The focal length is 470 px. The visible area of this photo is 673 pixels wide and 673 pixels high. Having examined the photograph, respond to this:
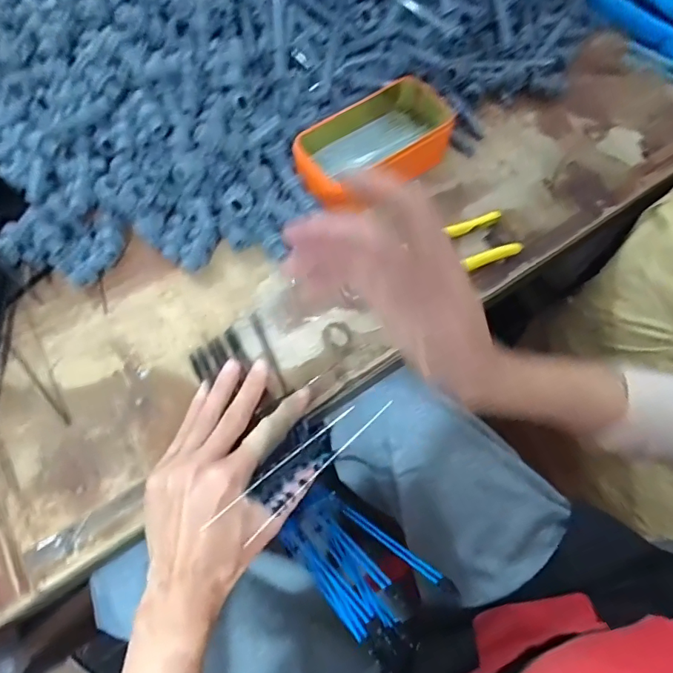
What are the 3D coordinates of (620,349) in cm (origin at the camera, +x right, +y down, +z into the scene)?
(29.8, 1.4, 49.3)

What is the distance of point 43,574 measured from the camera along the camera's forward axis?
32.7 cm

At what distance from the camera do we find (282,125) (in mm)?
444

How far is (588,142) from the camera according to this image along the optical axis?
0.476m

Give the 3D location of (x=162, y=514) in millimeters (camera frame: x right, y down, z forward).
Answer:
(-119, 122, 320)

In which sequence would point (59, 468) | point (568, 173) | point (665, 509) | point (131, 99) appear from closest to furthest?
point (59, 468) → point (131, 99) → point (568, 173) → point (665, 509)

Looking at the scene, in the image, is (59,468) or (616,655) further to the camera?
(59,468)

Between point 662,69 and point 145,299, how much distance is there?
551mm

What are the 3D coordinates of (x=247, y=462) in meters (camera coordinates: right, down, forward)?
(-0.062, 0.087, 0.324)

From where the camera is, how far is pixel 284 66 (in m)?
0.437

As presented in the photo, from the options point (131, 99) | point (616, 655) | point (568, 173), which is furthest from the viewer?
point (568, 173)

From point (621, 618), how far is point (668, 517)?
0.574ft

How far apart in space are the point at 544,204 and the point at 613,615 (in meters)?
0.373

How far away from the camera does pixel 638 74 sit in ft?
1.645

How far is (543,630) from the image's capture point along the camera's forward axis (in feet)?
1.297

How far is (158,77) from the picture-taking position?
39.3cm

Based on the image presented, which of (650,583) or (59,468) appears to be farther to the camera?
(650,583)

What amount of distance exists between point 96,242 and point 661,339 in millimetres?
528

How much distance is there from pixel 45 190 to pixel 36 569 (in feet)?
1.005

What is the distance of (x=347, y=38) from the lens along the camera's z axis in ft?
1.582

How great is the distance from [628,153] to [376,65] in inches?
10.82

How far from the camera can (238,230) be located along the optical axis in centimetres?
41.7
